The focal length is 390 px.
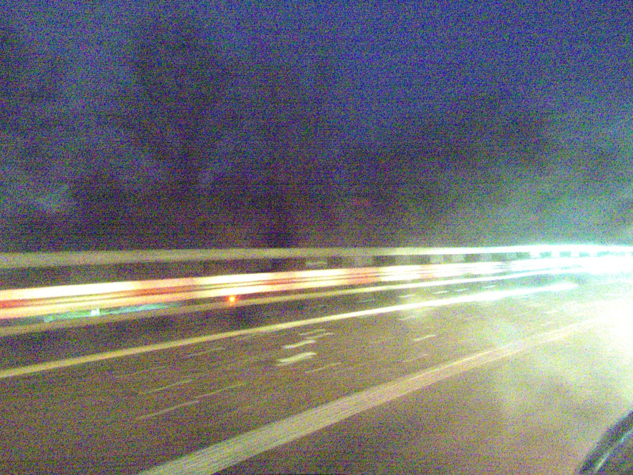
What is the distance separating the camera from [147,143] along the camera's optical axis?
50.4 feet

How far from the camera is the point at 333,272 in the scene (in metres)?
7.55

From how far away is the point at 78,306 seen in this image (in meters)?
4.77

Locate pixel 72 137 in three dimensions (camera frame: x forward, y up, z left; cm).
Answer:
(2317, 575, 1468)

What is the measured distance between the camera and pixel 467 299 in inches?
368

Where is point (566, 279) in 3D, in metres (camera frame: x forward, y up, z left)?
(12.44, -1.26, -7.76)

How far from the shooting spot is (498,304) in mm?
8746

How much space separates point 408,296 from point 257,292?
13.2ft

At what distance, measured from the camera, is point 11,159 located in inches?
769

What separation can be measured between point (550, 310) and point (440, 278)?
104 inches

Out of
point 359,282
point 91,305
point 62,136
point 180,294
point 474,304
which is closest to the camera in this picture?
point 91,305

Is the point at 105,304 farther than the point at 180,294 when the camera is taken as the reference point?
No

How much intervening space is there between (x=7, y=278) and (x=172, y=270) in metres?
1.90

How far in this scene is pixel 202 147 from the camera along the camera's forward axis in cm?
1643

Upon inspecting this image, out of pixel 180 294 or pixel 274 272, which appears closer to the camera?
pixel 180 294

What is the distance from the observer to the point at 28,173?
18419mm

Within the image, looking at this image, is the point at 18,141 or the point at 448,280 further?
the point at 18,141

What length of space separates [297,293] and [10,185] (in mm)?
18207

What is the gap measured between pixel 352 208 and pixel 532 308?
67.1 ft

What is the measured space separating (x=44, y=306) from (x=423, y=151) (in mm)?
21952

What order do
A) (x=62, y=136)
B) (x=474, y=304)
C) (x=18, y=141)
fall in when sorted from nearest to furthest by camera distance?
(x=474, y=304) < (x=18, y=141) < (x=62, y=136)

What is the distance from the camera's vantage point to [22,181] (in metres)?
19.9

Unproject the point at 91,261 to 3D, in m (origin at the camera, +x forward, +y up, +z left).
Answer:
(5.13, -0.30, 2.97)
